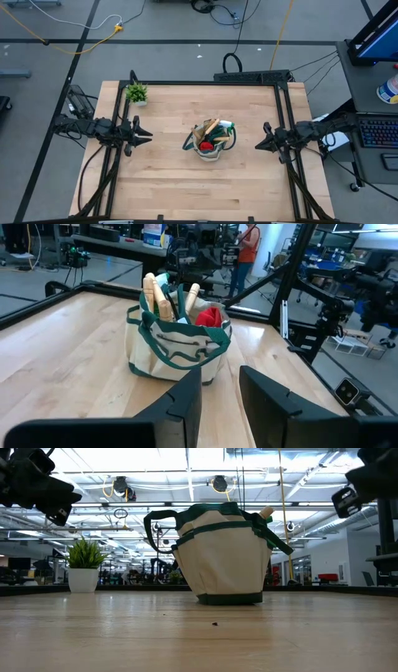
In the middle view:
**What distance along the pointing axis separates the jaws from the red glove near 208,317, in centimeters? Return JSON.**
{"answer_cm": 23.3}

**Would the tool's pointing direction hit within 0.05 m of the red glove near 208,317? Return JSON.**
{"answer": true}

